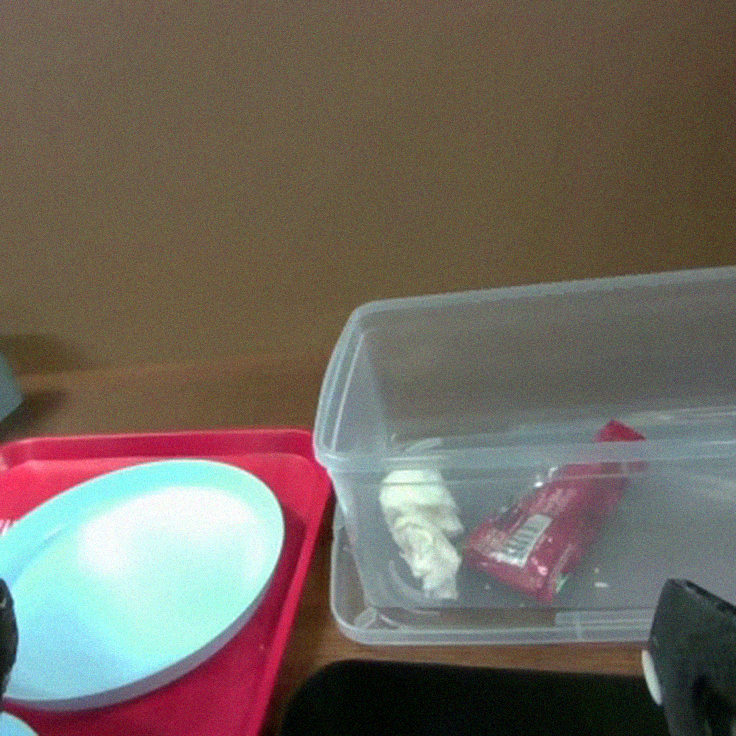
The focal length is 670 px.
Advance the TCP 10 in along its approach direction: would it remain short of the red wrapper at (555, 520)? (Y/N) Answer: N
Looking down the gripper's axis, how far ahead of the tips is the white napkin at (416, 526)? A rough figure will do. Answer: 7 in
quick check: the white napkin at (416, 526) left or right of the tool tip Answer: right
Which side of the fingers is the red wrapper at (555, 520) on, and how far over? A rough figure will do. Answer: right 4 in
